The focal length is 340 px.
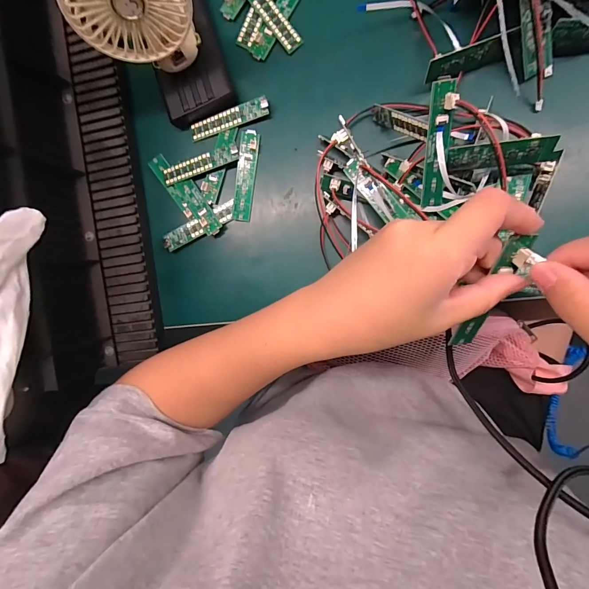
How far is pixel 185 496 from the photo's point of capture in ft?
0.73

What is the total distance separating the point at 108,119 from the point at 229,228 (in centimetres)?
16.0

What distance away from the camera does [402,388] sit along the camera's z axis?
33.6 centimetres

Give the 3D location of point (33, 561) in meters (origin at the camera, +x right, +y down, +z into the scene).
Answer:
(-0.119, 0.122, 0.156)

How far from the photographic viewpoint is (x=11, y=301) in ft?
0.71

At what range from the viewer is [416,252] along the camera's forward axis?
0.16 m

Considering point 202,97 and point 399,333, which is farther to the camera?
point 202,97

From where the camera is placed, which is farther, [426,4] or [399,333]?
[426,4]

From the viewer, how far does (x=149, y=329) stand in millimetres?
341

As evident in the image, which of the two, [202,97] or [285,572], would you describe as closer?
[285,572]

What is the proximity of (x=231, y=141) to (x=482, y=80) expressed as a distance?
0.753 ft

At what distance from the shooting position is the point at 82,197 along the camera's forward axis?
339mm

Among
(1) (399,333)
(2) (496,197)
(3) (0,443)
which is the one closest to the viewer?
(2) (496,197)

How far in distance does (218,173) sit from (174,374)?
0.20m

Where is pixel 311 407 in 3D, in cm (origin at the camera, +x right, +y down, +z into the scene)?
(1.2, 8.3, 25.0)

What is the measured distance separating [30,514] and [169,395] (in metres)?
0.09

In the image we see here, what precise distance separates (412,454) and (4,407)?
26.6cm

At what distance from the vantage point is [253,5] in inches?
12.46

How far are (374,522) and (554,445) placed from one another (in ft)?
1.05

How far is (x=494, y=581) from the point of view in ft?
0.59

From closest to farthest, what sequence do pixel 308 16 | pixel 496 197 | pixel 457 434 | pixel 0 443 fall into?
pixel 496 197, pixel 0 443, pixel 457 434, pixel 308 16

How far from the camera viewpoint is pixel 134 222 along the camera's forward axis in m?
0.34

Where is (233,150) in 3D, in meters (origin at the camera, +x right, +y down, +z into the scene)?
(-0.058, -0.137, 0.325)
